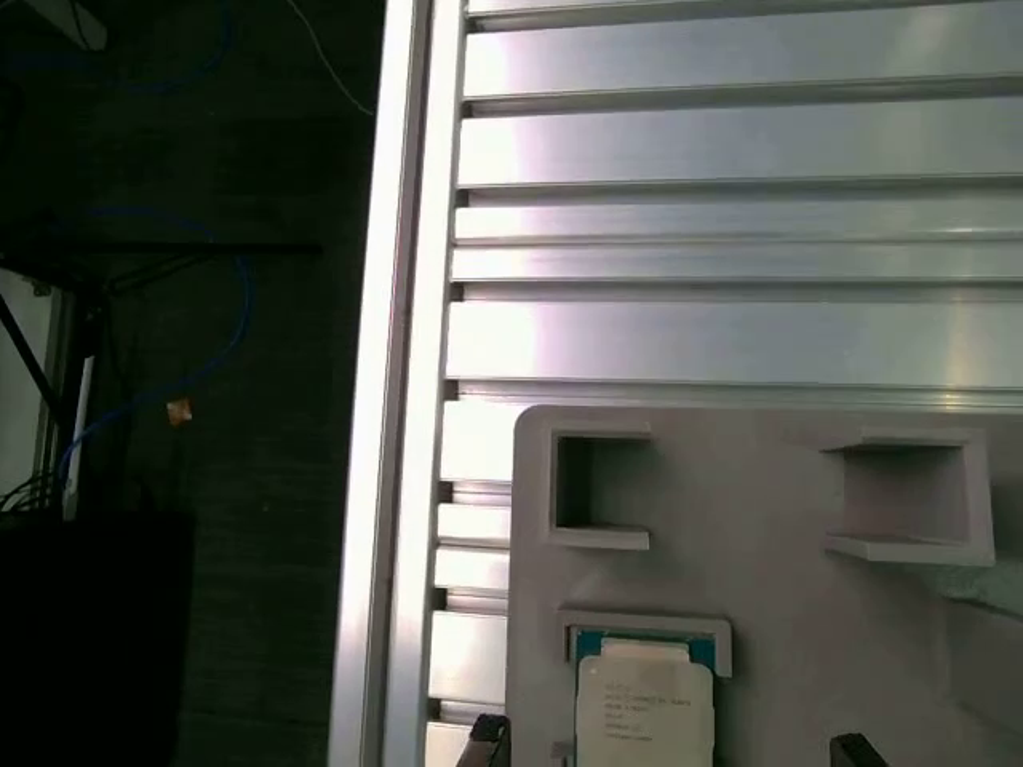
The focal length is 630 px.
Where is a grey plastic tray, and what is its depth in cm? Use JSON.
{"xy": [772, 523], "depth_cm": 22.0}
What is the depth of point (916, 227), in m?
0.231
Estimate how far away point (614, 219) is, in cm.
24.2
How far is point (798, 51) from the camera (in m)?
0.239
